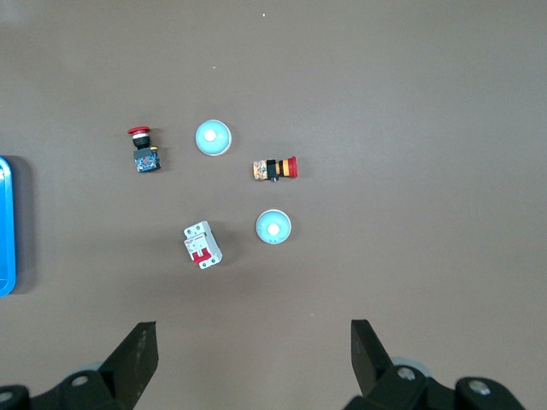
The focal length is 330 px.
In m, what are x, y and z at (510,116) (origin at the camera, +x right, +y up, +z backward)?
(0.429, 0.164, -0.597)

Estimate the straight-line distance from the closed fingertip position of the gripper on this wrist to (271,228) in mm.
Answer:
421

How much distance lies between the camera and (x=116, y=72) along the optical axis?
23.58 inches

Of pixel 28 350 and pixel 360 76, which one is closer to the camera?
pixel 360 76

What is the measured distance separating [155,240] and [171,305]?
0.423 ft

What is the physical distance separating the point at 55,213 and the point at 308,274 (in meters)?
0.495

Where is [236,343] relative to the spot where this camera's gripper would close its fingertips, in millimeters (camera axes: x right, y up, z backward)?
(-65, -207, -474)

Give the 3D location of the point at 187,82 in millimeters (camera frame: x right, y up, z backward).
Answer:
(-160, 226, -599)

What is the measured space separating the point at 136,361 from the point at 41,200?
0.632 meters

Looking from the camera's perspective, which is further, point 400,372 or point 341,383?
point 341,383

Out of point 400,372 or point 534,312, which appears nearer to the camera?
point 400,372

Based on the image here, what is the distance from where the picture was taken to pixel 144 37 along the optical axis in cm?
59.3

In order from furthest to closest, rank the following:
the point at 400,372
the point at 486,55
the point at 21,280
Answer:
1. the point at 21,280
2. the point at 486,55
3. the point at 400,372

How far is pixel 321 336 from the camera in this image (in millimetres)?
634

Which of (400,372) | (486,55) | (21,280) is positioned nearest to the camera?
(400,372)

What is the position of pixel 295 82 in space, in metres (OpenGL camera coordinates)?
(0.036, 0.224, -0.597)

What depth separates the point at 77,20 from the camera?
592 millimetres

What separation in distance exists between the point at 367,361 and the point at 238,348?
0.572 meters

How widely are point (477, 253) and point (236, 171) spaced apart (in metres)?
0.478

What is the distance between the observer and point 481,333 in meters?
0.631

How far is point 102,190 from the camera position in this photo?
0.617 meters

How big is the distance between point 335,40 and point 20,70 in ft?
1.894

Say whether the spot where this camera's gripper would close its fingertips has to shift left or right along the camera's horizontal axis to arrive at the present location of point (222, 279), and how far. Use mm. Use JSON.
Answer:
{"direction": "left", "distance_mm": 89}

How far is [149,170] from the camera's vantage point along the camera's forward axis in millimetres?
591

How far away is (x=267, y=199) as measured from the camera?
24.22 inches

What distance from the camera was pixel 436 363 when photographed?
0.637 m

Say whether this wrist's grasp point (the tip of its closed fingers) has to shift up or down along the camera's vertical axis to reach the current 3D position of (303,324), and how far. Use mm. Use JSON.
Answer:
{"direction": "down", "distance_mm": 166}
